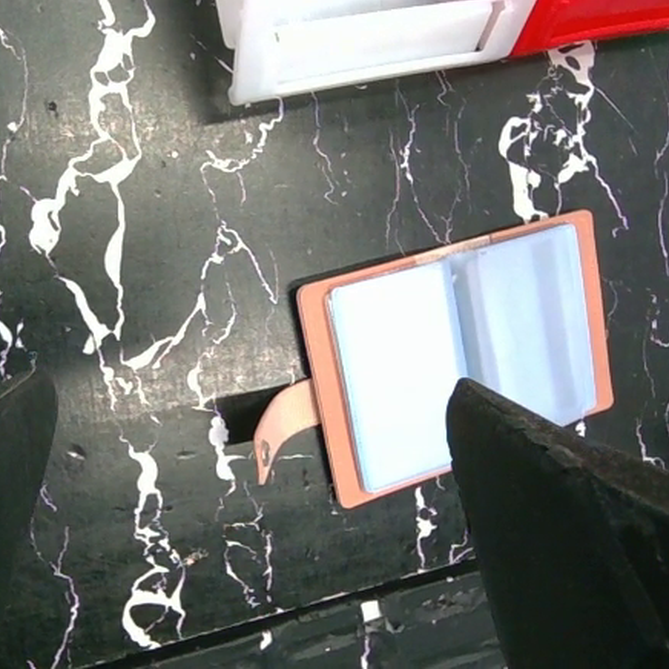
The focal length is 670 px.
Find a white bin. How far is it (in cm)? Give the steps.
Position in the image: (384, 23)
Edges: (220, 18), (527, 18)
Apparent size = 527 - 220 = 307 px
Real size ~ 11.9 cm
Depth = focal length * real size / apparent size = 670 * 11.9 / 307 = 26.0 cm
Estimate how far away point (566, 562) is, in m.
0.091
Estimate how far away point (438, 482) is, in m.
0.321
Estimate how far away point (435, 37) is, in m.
0.252
